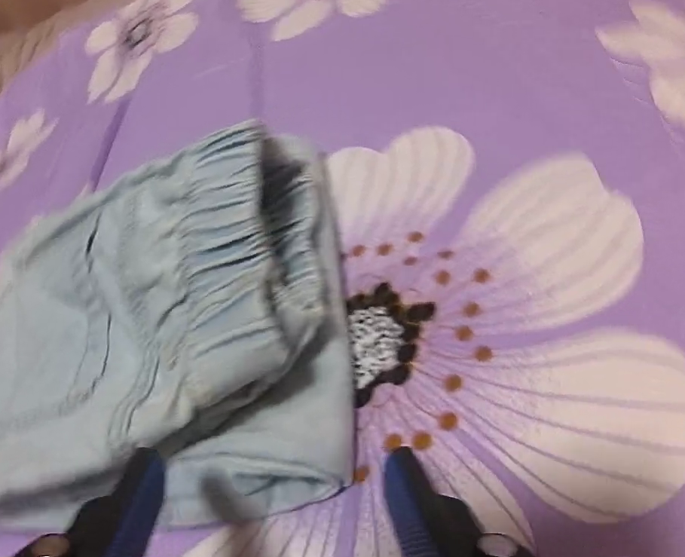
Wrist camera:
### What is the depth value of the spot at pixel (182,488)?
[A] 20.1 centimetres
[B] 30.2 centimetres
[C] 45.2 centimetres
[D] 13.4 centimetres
D

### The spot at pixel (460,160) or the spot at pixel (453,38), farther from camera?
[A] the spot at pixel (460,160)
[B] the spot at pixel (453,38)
B

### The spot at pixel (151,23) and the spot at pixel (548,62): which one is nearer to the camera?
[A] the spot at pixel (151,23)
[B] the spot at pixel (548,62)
B

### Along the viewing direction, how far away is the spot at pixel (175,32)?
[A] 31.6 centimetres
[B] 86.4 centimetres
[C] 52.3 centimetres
C

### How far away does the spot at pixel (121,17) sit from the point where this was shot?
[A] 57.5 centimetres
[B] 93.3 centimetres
A

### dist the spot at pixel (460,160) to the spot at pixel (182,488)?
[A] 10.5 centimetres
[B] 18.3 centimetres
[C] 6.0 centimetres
B

